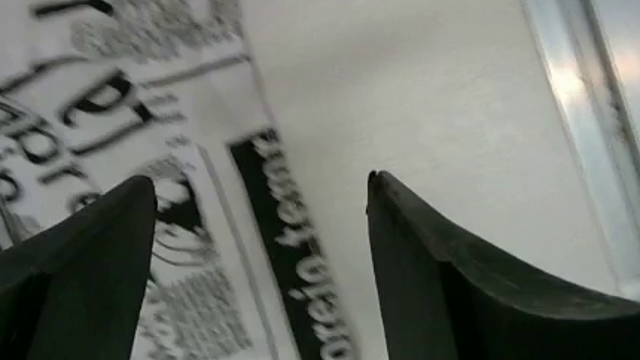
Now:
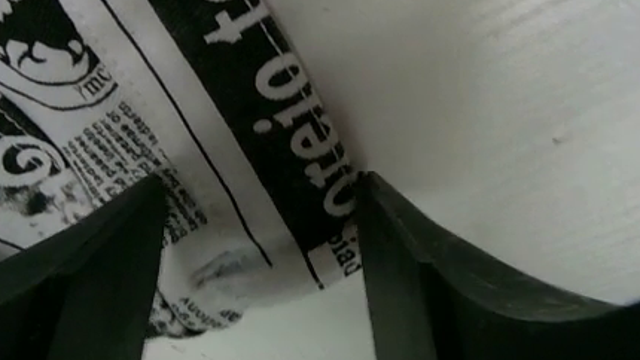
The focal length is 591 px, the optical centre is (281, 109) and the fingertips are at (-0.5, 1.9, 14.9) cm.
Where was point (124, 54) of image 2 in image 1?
[226, 240]
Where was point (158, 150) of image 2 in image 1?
[230, 297]
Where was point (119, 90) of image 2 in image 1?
[218, 258]
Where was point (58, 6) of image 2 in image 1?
[196, 210]
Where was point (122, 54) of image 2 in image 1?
[226, 240]
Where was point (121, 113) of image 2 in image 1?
[214, 272]
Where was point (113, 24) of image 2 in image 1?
[226, 224]
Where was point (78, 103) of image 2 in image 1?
[188, 262]
